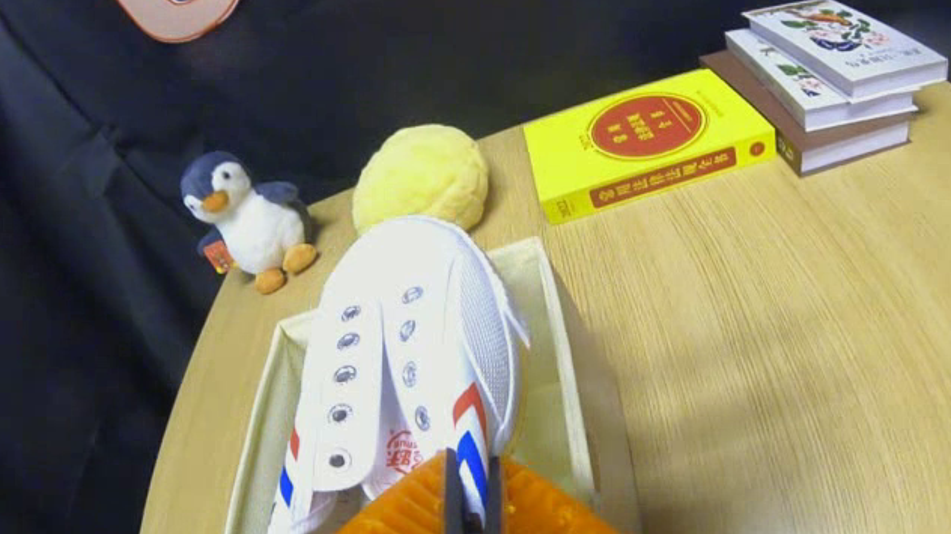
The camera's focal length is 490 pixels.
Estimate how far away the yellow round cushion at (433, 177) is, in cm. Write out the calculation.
Physical span ≈ 14.3 cm
Opposite edges: (360, 180), (490, 176)
Span in the image = sqrt((490 - 360)^2 + (180 - 176)^2) = 130 px
Distance from the camera = focal length * physical span / span in the image = 490 * 14.3 / 130 = 53.9 cm
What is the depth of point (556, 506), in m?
0.107
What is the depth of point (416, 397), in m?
0.151
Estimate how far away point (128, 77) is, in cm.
73.8
